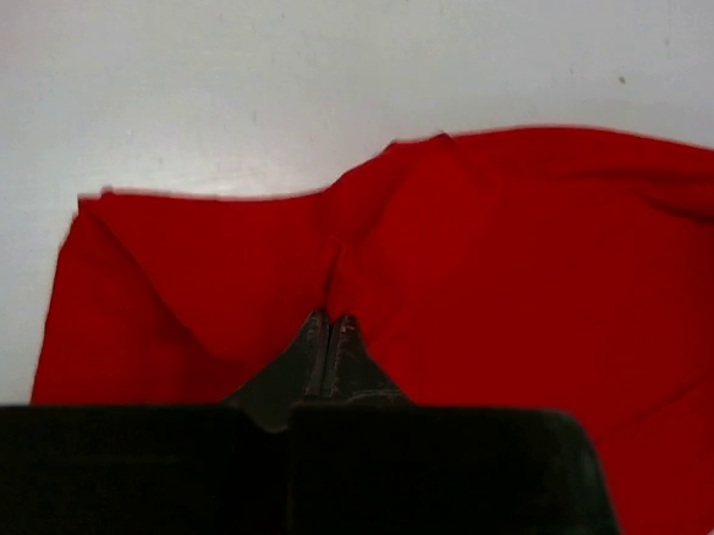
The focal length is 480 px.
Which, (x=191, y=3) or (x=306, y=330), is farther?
(x=191, y=3)

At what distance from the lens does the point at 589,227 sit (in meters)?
0.361

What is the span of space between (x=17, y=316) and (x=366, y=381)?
0.212 meters

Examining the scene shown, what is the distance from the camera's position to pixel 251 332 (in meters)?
0.243

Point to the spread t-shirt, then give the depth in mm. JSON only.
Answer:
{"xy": [495, 254], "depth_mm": 329}

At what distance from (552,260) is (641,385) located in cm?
12.6

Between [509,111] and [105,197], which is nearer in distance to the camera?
[105,197]

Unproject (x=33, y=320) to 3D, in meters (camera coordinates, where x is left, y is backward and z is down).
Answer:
(0.156, -0.228, 0.026)

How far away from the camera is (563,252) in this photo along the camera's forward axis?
0.352 m

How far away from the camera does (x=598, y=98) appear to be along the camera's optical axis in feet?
1.260

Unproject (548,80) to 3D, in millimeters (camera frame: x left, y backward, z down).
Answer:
(-146, -365, -143)

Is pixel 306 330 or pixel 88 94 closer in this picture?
pixel 306 330

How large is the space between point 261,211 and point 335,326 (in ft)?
0.501

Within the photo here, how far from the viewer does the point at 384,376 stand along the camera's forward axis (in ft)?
0.308

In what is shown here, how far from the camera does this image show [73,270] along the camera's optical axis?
234mm

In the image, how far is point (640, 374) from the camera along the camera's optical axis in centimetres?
37.0

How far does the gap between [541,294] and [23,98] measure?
332 millimetres

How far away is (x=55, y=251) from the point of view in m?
0.233
